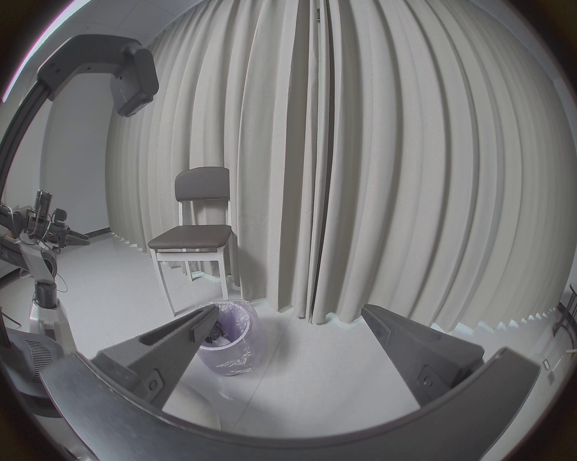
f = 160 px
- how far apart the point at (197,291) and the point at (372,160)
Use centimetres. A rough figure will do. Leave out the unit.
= 124
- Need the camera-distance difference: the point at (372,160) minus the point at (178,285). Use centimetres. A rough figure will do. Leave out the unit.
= -42
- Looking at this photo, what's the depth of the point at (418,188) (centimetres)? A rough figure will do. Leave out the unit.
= 51
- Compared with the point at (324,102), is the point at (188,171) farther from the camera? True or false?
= True
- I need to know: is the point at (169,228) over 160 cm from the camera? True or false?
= False
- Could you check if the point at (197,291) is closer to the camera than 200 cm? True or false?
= True
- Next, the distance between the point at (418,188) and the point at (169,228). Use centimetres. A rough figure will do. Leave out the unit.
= 159
